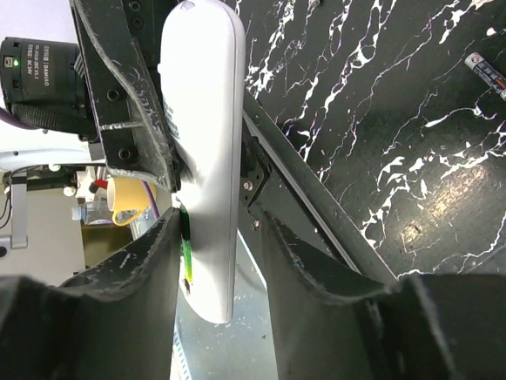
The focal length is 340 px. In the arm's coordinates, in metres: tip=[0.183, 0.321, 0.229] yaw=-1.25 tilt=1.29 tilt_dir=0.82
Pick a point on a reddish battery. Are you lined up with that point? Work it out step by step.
Reddish battery: pixel (489, 71)
Spot straight below the gripper: (468, 217)
Gap right in the image ≈ 0.029 m
Gap up in the image ≈ 0.103 m
Image right, in the arm's axes = (cos(yaw), sin(yaw)) = (cos(-1.25), sin(-1.25)) = (0.315, -0.949)
Image up, in the arm's axes = (-sin(yaw), cos(yaw)) = (0.949, 0.315)
Move = gap right * image right + gap up * image up = 0.029 * (0.315, -0.949) + 0.103 * (0.949, 0.315) = (0.107, 0.005) m
New position = tip + move = (0.183, 0.321) + (0.107, 0.005) = (0.290, 0.326) m
Distance to move = sqrt(0.107^2 + 0.005^2) = 0.107 m
Lined up (within 0.02 m)? 0.107 >= 0.02, so no
